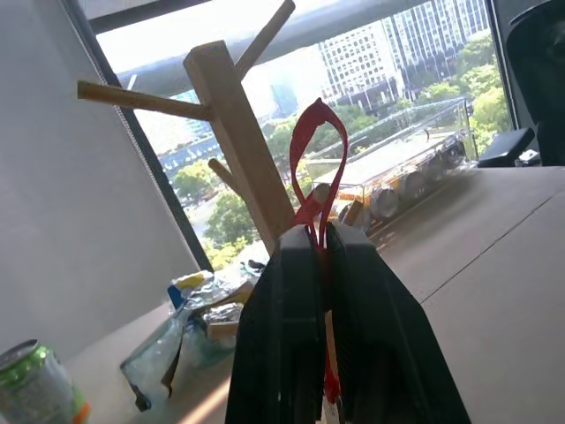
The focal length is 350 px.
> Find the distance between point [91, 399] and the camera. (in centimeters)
43
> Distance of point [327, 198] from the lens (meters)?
0.10
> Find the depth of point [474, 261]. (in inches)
15
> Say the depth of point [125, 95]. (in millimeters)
170
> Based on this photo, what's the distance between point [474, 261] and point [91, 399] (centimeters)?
49
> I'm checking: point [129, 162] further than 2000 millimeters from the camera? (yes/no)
No
